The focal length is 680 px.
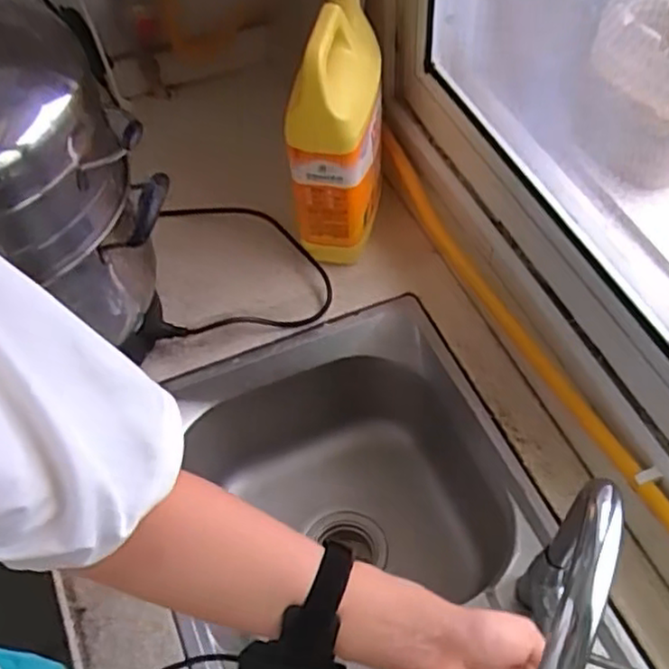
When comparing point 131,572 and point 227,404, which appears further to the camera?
point 227,404

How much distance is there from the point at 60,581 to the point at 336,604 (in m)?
0.358

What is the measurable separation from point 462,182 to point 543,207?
159 mm

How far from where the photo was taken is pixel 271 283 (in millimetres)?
862

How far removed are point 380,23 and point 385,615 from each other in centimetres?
69.7

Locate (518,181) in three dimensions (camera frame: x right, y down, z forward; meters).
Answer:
(0.191, -0.152, 0.716)

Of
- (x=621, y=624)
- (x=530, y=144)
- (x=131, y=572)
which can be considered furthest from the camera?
(x=530, y=144)

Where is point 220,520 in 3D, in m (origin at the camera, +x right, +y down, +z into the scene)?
(-0.069, 0.116, 0.417)

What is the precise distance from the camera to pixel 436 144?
85.9cm

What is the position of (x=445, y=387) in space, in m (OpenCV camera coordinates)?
(0.132, 0.065, 0.791)

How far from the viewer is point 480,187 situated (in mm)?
795

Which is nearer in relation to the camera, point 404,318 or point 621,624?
point 621,624

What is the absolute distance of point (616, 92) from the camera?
72.8 centimetres

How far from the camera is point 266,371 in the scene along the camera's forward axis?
2.681 ft

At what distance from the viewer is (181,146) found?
45.44 inches

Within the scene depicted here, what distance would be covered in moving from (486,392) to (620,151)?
12.05 inches

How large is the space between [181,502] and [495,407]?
42.0cm

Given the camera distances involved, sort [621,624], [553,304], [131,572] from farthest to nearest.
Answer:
[553,304], [621,624], [131,572]

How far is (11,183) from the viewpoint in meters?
0.615

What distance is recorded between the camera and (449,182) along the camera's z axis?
2.790ft

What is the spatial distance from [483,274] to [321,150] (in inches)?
8.93

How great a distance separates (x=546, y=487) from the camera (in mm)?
685
